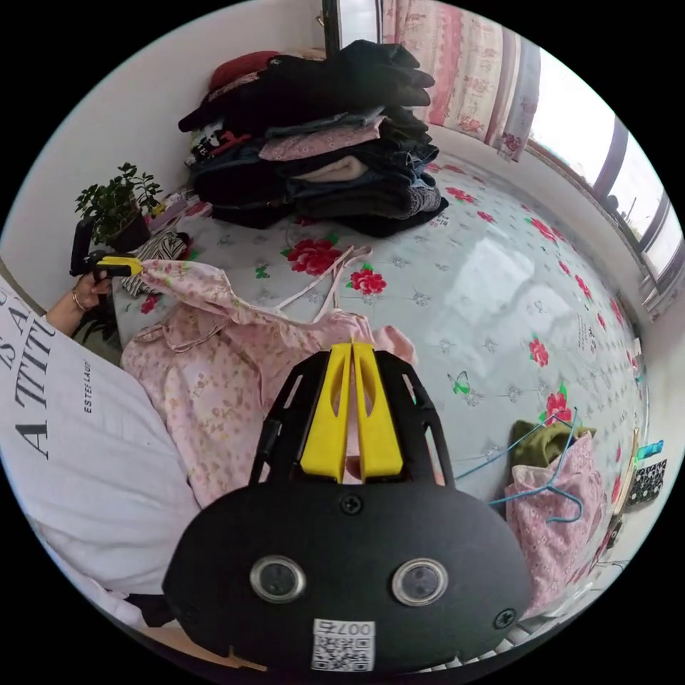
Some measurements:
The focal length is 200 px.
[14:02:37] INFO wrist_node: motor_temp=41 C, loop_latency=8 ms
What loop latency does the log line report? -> 8 ms
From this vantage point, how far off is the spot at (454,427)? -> around 0.308 meters
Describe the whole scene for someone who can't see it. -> A person in a white shirt with printed lettering is handling a pink floral garment on a surface with a pale cover printed with red flowers. A tall pile of folded clothes and a potted plant are towards the back, and a blue hanger lies near more clothing on the right. Patterned curtains hang by a bright window, and a black gripper with yellow fingers is in the foreground.
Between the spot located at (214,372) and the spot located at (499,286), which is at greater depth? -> the spot located at (499,286)
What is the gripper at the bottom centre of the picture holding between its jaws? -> Nothing that can be seen
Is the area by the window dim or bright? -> It is very bright, with the view outside mostly washed out to white.
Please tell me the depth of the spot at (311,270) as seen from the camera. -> around 0.453 meters
